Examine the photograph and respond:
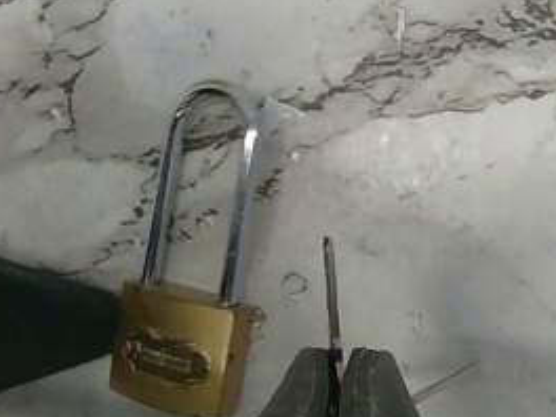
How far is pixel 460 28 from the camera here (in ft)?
0.559

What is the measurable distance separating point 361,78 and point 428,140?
0.065 feet

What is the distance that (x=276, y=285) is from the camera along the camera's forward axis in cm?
18.7

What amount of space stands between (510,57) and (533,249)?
0.039 m

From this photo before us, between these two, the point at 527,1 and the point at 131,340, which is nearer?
the point at 527,1

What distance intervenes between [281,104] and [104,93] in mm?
45

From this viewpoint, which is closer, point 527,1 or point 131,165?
point 527,1

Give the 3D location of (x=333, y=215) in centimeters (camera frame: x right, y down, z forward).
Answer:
(1.3, 0.2, 18.2)

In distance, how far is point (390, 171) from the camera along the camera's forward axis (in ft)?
0.579

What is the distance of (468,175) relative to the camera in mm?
170

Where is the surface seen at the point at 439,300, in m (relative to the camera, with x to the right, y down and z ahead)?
(0.034, 0.019, 0.173)

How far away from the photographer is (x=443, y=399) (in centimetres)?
17.3

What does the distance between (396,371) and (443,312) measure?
4.9 cm

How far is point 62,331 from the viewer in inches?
7.56

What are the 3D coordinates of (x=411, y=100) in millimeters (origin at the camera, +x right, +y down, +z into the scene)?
(28, -23, 174)

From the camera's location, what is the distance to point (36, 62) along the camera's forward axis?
0.210 m

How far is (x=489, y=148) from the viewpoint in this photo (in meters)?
0.168

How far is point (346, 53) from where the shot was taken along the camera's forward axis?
0.180 metres

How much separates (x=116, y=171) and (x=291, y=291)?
0.051 meters

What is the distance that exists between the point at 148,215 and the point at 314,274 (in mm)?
43

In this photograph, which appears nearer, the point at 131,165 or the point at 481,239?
the point at 481,239
